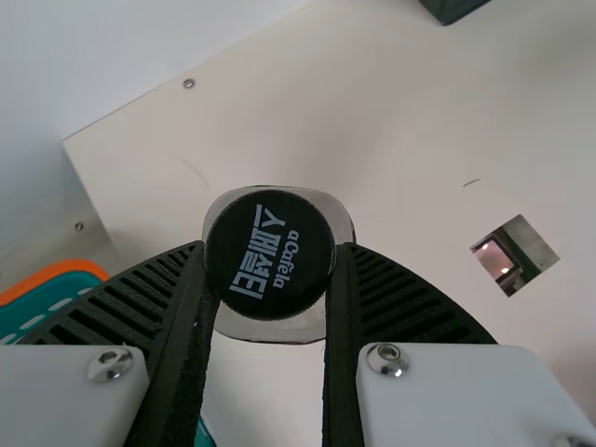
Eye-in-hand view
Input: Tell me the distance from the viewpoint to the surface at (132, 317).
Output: 0.086 m
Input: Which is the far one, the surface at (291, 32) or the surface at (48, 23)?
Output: the surface at (291, 32)
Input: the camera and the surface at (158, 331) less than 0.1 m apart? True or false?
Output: true
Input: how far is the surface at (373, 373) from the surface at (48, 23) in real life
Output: 0.413 m
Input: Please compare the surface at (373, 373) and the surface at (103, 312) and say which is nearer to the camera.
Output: the surface at (373, 373)
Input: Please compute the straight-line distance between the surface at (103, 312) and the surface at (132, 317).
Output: 0.007 m
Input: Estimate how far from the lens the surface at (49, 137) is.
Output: 0.423 m
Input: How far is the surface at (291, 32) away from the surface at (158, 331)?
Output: 0.474 m
